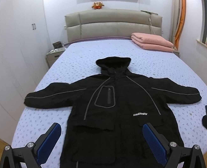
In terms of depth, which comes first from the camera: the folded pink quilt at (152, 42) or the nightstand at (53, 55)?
I'd say the folded pink quilt.
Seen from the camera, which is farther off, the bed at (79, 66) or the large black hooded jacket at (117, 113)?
The bed, I'd say.
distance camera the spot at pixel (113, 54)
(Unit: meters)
Maybe 1.098 m.
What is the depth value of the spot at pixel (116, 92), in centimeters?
Around 56.7 cm.
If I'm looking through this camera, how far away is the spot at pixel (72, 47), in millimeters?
Looks like 1467 mm.
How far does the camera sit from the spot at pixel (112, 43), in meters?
That's 1.452 m.
